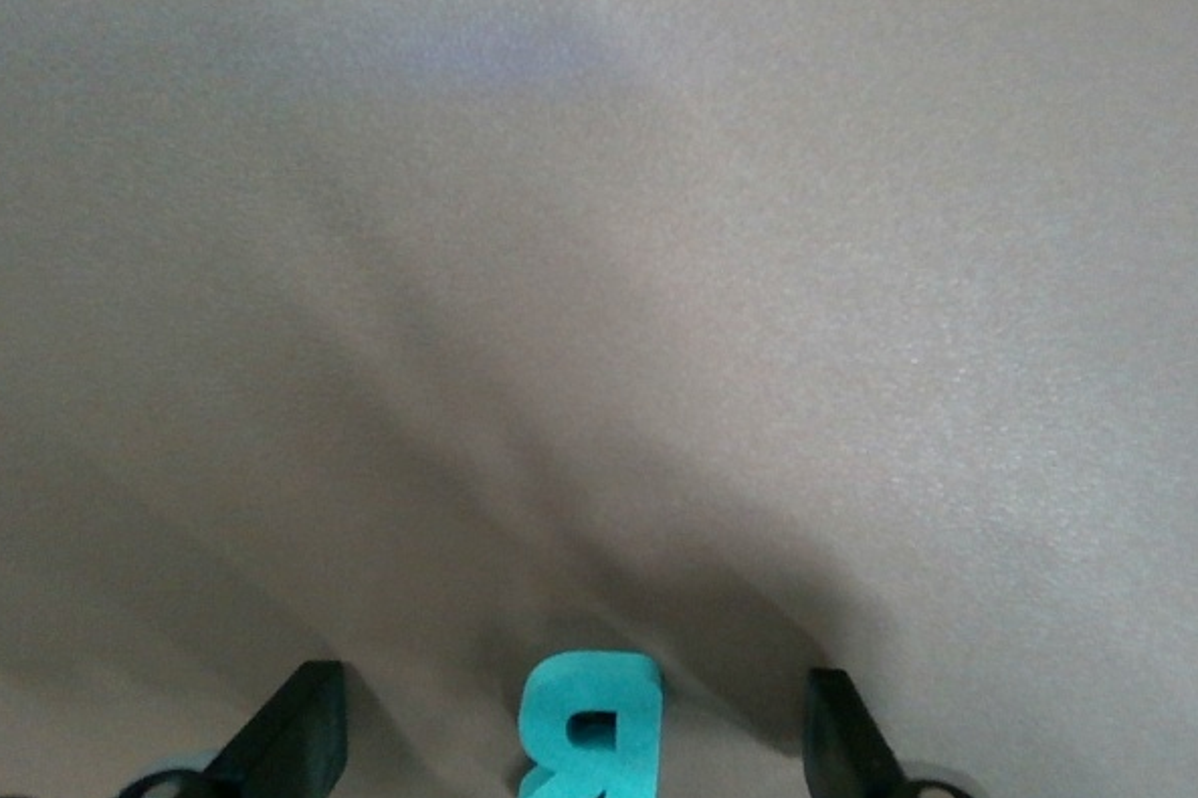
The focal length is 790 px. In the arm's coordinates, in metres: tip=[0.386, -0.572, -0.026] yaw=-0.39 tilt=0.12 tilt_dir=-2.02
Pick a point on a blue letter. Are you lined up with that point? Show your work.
Blue letter: at (590, 704)
Spot straight below the gripper: (577, 706)
Error right in the picture: about 0.005 m
Error up in the picture: about 0.016 m
Picture right, in the arm's axes = (cos(yaw), sin(yaw)) = (cos(-0.39), sin(-0.39)) = (0.925, -0.380)
Picture up, in the arm's axes = (-sin(yaw), cos(yaw)) = (0.380, 0.925)
Move = error right * picture right + error up * picture up = 0.005 * (0.925, -0.380) + 0.016 * (0.380, 0.925) = (0.011, 0.013) m
Goal = tip + move = (0.386, -0.572) + (0.011, 0.013) = (0.397, -0.559) m
Distance to move = sqrt(0.011^2 + 0.013^2) = 0.017 m
Lined up (within 0.02 m)? 0.017 < 0.02, so yes
